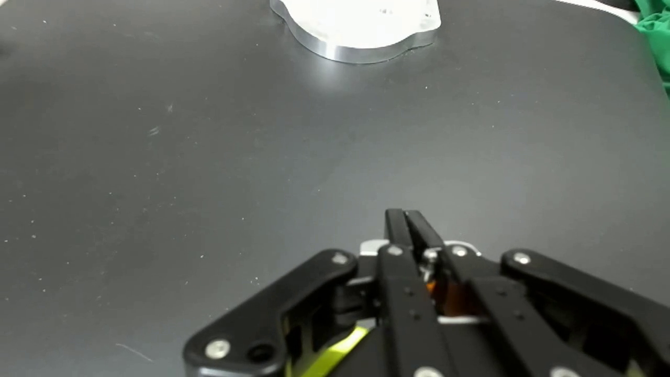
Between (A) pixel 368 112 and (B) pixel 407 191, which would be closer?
(B) pixel 407 191

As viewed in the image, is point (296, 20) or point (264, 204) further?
point (296, 20)

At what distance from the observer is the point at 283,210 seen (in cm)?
29.1

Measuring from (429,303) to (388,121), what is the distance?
0.901ft

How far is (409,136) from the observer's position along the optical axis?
344 millimetres

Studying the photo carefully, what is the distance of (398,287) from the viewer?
0.328 feet

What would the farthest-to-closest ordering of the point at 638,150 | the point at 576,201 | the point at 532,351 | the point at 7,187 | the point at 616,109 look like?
the point at 616,109 → the point at 638,150 → the point at 576,201 → the point at 7,187 → the point at 532,351

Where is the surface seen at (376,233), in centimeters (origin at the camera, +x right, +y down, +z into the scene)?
(3.0, 3.2, 28.7)

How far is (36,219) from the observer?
269mm

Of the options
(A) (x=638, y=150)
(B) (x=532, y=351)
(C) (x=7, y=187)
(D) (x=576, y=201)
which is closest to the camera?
(B) (x=532, y=351)

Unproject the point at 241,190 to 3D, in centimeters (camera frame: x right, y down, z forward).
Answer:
(-7.4, 0.0, 29.8)

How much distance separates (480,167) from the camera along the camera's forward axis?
1.088 feet

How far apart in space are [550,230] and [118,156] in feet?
1.137

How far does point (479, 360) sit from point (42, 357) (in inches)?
9.98

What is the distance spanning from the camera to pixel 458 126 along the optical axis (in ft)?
1.170

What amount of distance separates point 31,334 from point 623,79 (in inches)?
22.33

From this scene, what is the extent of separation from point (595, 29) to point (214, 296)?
522 mm

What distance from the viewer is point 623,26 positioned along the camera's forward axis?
47.5 centimetres

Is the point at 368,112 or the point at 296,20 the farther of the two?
the point at 296,20

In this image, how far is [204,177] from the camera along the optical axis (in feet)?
0.988

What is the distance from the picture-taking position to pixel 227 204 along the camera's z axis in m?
0.289

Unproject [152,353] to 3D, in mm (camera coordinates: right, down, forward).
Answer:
(-110, 98, 230)

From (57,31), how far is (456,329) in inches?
18.02
